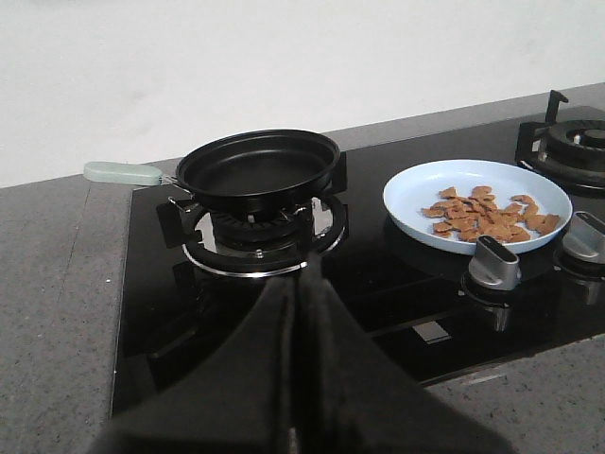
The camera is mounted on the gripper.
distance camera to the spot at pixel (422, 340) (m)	0.35
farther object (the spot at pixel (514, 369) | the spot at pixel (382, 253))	spot at pixel (382, 253)
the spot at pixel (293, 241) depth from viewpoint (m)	0.46
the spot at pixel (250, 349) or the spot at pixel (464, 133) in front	spot at pixel (250, 349)
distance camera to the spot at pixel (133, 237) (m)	0.52
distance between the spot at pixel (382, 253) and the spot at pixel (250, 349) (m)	0.39
